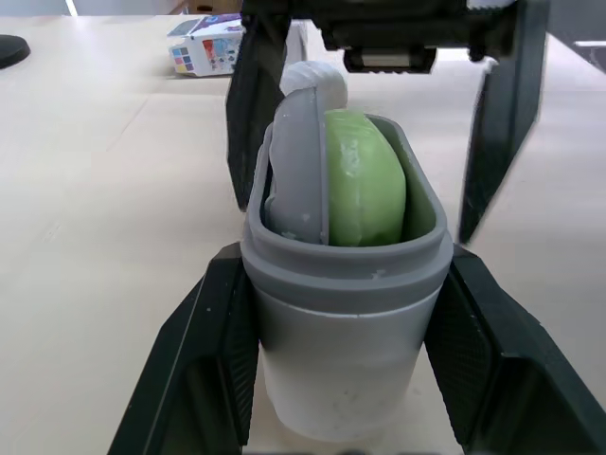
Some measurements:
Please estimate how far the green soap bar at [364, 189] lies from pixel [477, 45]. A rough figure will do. 8 cm.
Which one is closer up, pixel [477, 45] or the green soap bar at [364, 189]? The green soap bar at [364, 189].
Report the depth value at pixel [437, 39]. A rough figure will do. 12 cm.
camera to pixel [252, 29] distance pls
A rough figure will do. 13 cm.
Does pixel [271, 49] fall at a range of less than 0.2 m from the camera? Yes.
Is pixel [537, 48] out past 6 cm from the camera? Yes.
